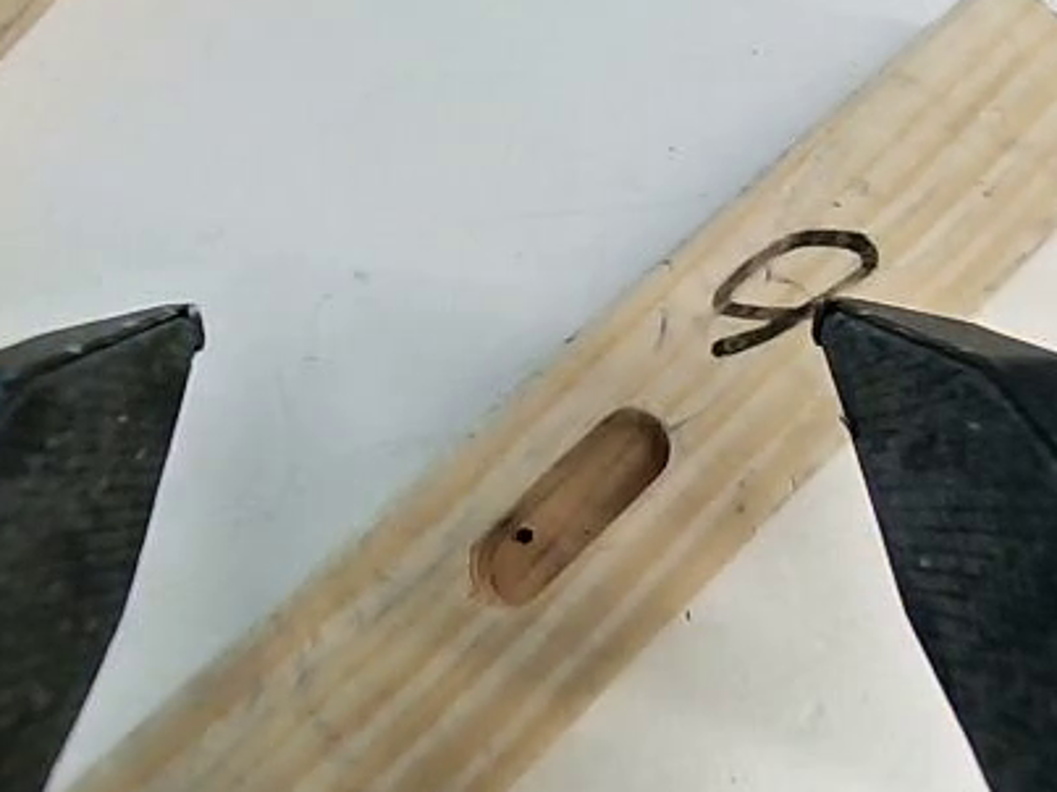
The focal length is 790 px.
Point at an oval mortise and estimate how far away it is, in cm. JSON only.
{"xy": [617, 460], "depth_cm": 11.2}
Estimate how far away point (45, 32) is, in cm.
16.8
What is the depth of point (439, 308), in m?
0.14
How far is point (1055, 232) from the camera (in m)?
0.12
